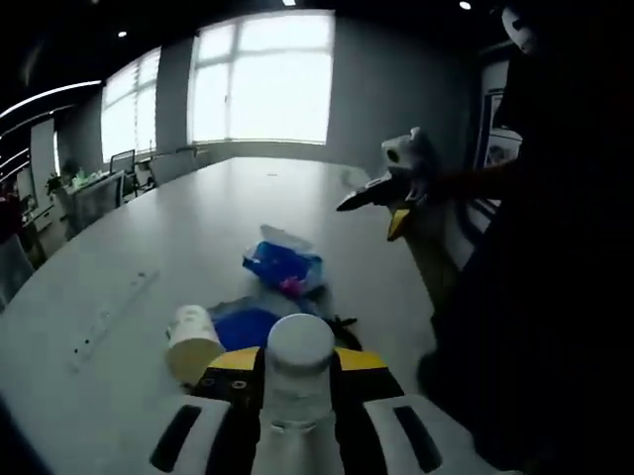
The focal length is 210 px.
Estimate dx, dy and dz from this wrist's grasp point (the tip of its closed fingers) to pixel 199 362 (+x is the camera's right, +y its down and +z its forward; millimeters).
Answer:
(-111, 67, 51)

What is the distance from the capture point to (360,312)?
333mm

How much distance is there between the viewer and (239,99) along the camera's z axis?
1715 mm

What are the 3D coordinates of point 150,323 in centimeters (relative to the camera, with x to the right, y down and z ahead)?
(-27.5, 12.7, 27.2)

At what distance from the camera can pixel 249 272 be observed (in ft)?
1.326

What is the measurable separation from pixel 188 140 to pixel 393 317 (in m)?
2.710

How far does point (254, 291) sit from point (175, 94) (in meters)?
2.803

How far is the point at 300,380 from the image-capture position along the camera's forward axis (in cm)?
8.9

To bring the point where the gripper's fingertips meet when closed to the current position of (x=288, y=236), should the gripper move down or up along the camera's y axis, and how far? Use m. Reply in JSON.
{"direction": "up", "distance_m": 0.077}

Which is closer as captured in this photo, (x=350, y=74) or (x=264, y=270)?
(x=264, y=270)

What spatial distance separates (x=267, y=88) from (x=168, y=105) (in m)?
1.368

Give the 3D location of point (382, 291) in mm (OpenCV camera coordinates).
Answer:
(142, 78, 376)

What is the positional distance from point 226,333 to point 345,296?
0.210m

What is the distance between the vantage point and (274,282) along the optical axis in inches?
13.31

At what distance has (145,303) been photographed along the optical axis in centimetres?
30.5

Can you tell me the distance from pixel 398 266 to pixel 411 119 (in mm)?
1789

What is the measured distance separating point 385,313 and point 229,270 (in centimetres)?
30.8

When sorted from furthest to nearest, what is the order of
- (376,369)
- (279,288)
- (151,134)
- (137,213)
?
(151,134) → (137,213) → (279,288) → (376,369)

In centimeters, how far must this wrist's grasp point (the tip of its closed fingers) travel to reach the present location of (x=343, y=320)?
20.9

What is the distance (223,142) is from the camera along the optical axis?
199.3 cm

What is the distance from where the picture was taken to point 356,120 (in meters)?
1.622

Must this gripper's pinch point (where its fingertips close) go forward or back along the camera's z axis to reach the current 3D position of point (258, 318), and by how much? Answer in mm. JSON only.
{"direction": "forward", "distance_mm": 169}

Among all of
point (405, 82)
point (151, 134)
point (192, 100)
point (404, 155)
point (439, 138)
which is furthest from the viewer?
point (151, 134)

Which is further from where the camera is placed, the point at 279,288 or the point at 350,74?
the point at 350,74

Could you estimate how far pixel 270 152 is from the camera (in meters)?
1.972

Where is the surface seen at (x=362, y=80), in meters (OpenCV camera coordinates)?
(0.489, -1.538, 1.389)

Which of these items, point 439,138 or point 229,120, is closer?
point 439,138
